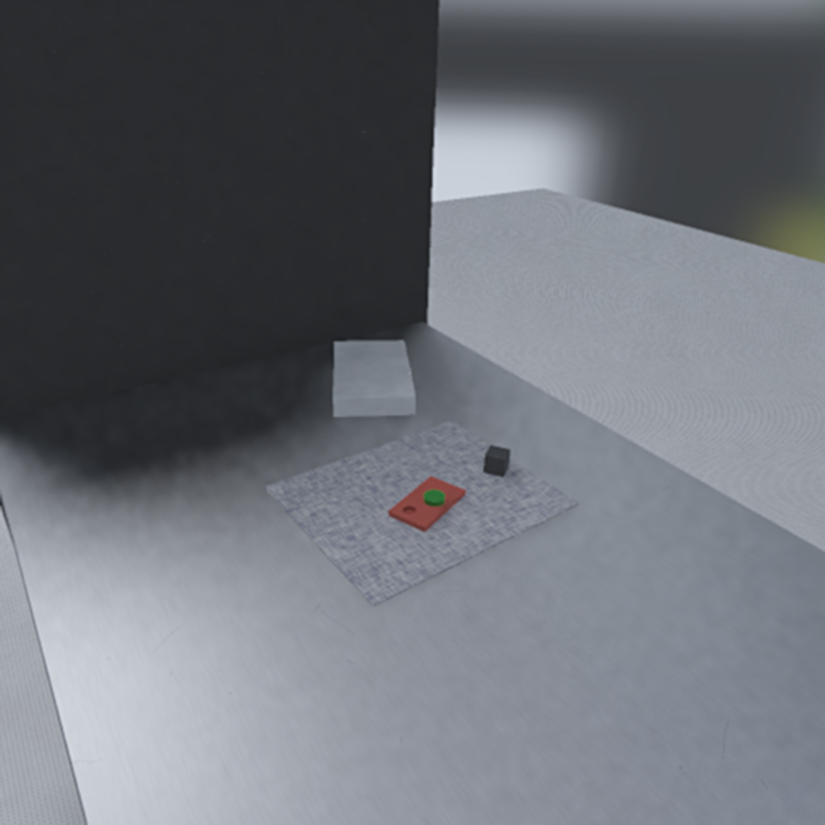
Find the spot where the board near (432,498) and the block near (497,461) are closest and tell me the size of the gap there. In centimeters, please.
5.8
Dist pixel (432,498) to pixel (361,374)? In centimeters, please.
33.2
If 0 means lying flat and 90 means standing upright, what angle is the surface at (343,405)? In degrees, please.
89
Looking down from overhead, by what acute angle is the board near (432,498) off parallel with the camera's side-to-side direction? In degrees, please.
55
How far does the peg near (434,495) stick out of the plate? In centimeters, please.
0.7
